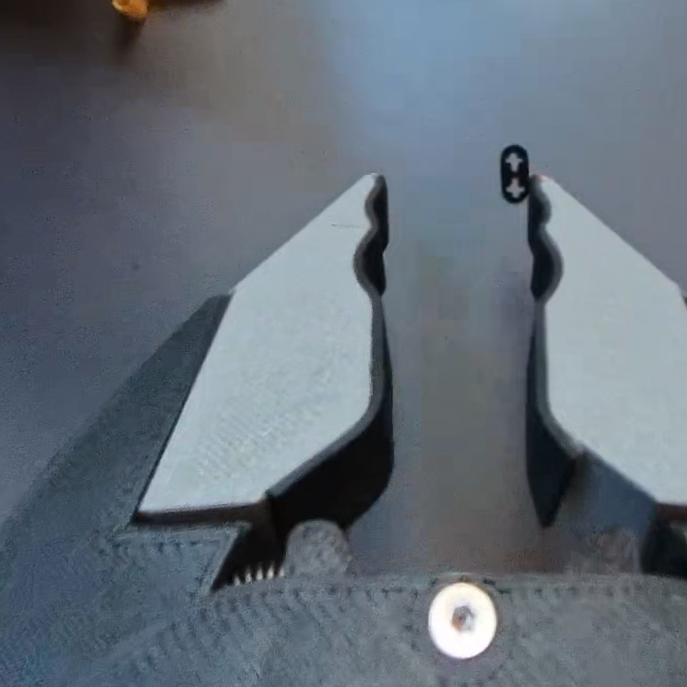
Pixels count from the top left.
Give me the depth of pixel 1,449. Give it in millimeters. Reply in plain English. I'd say 208mm.
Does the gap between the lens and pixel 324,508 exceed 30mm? yes
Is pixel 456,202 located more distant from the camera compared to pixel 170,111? no
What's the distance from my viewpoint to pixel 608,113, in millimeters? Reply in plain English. Approximately 149mm.
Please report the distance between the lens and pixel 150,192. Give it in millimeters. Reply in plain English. I'd estimate 199mm.
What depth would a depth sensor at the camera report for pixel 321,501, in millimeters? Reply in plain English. About 74mm from the camera.
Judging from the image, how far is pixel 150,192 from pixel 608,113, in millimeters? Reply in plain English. Just about 152mm.
